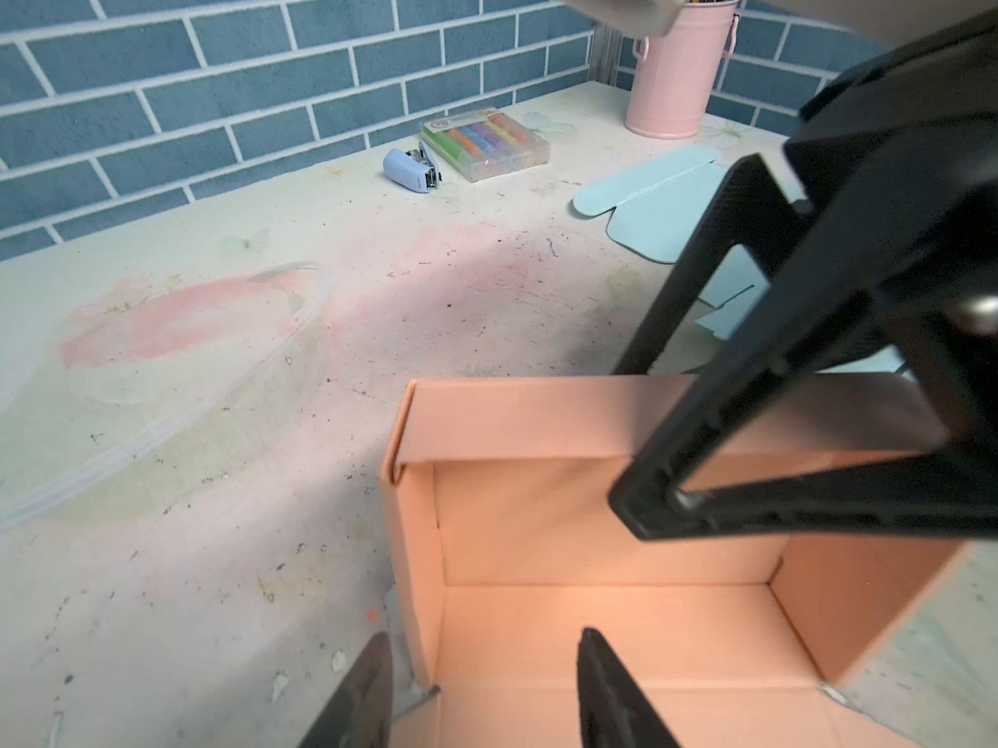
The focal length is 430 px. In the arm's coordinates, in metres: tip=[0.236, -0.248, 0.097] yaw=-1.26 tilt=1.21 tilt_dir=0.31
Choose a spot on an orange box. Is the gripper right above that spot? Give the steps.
Orange box: pixel (733, 622)
Where the gripper would land: (475, 719)
Offset right in the image: about 0.104 m
Offset up in the image: about 0.029 m
Image right, in the arm's axes = (cos(yaw), sin(yaw)) = (cos(-1.26), sin(-1.26)) = (0.306, -0.952)
Image up, in the arm's axes = (-sin(yaw), cos(yaw)) = (0.952, 0.306)
Move = offset right * image right + offset up * image up = 0.104 * (0.306, -0.952) + 0.029 * (0.952, 0.306) = (0.059, -0.090) m
Goal = tip + move = (0.236, -0.248) + (0.059, -0.090) = (0.295, -0.338) m
Length of the move = sqrt(0.059^2 + (-0.090)^2) = 0.108 m
Lined up (within 0.02 m)? 0.108 >= 0.02, so no
